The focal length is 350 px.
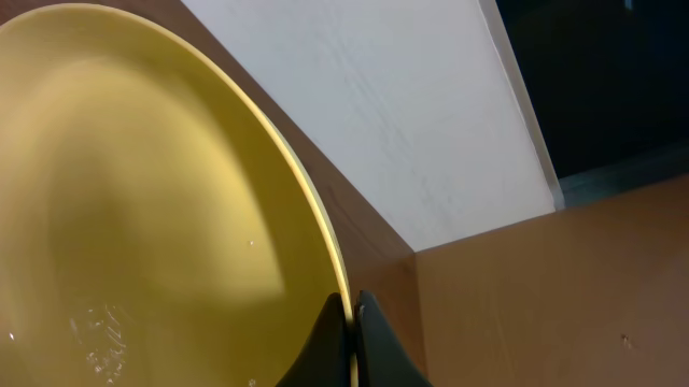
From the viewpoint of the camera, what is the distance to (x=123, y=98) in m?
0.125

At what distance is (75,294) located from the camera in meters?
0.141

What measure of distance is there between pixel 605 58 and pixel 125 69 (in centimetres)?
73.4

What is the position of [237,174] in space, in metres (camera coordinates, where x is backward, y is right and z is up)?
(-0.121, -0.036, 0.006)

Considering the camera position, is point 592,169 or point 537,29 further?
point 592,169

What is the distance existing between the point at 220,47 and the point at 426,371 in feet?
2.476

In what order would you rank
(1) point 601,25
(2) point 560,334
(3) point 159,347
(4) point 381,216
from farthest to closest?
(4) point 381,216 > (2) point 560,334 > (1) point 601,25 > (3) point 159,347

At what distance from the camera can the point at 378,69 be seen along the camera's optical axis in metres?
0.569

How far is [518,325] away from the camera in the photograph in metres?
0.726

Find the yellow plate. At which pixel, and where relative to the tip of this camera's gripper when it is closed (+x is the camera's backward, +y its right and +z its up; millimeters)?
(139,205), offset (-38, -77, 30)

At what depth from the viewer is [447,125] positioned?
657 millimetres

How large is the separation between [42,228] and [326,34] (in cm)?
47.0

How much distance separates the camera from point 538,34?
563mm

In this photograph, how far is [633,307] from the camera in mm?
642

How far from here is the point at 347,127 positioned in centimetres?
66.1

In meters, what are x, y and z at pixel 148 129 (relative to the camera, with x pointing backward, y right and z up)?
(-0.127, -0.070, 0.023)

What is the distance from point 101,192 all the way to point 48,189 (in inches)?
0.87

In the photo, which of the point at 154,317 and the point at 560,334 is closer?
the point at 154,317
